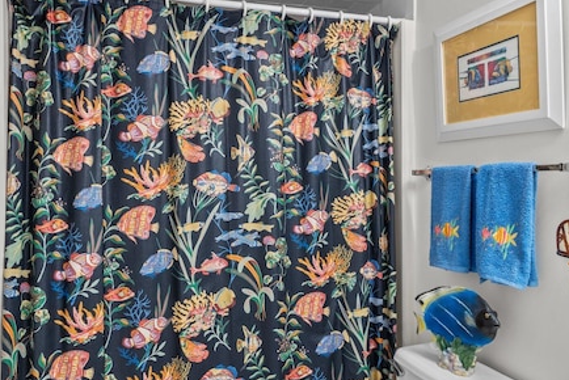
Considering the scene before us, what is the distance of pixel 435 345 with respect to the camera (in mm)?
1789

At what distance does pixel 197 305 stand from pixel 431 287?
3.28 feet

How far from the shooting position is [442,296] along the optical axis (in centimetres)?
165

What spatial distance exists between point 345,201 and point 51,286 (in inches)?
47.9

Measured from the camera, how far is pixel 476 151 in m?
1.76

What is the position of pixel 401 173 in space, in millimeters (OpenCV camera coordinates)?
(536, -75, 2150)

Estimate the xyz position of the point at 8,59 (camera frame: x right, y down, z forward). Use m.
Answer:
(-1.02, -0.48, 1.72)

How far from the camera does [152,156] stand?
6.02 ft

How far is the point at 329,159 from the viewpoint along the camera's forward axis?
6.73ft

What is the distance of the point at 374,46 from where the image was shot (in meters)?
2.12

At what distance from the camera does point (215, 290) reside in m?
1.89

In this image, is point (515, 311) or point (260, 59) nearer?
point (515, 311)

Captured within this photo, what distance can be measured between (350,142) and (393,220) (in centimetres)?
41

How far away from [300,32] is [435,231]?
1.02 meters

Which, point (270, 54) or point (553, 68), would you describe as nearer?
point (553, 68)

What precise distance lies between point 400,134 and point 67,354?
164cm

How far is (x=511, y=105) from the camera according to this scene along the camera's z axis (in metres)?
1.57

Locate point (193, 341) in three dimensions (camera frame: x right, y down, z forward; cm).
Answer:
(-36, 60, 187)

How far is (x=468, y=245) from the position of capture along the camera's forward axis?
66.5 inches

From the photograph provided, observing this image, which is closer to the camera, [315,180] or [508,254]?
[508,254]

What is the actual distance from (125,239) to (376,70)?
1306 millimetres
